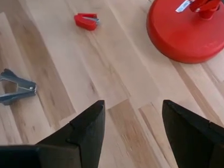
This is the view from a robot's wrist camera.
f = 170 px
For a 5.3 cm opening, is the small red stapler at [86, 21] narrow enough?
yes
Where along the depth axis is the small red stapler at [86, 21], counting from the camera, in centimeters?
30.4 cm
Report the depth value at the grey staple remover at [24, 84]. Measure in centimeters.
26.6 cm
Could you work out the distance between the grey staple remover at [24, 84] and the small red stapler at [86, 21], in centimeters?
14.4 cm
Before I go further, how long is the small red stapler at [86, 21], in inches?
1.6 in
